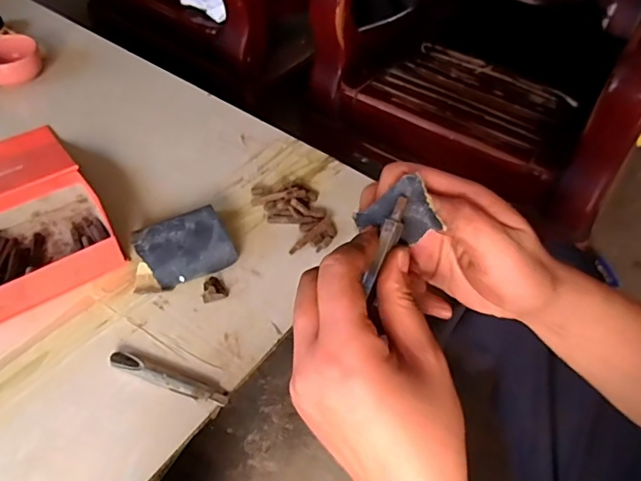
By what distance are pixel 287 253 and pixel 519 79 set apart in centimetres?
88.3

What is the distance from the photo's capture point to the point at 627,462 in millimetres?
510

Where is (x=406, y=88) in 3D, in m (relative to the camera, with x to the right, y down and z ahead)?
(0.192, -0.340, 1.148)

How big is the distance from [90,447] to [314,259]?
33.1 cm

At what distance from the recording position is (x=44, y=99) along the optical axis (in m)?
0.86

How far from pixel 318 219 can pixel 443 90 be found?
62.7cm

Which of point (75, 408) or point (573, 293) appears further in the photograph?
point (75, 408)

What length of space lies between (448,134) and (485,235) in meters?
0.85

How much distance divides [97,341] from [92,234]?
5.94 inches

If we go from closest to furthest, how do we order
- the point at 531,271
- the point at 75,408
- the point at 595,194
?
the point at 531,271 → the point at 75,408 → the point at 595,194

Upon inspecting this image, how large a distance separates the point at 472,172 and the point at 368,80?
0.32 m

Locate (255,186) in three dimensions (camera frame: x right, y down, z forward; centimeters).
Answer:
(-9.4, -7.8, 72.6)

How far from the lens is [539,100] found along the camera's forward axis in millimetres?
1191

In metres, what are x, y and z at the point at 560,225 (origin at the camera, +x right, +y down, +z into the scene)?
(0.499, -0.030, 1.076)

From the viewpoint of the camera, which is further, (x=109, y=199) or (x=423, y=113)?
(x=423, y=113)

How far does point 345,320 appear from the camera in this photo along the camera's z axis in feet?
0.71

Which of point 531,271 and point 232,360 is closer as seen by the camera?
point 531,271

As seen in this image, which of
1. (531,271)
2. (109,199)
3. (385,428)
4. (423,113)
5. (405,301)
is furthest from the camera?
(423,113)

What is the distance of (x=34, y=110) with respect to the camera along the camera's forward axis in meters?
0.85

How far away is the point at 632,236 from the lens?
1271 mm

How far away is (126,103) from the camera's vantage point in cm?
83.8

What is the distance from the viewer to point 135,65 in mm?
903

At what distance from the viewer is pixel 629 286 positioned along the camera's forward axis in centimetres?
121.4
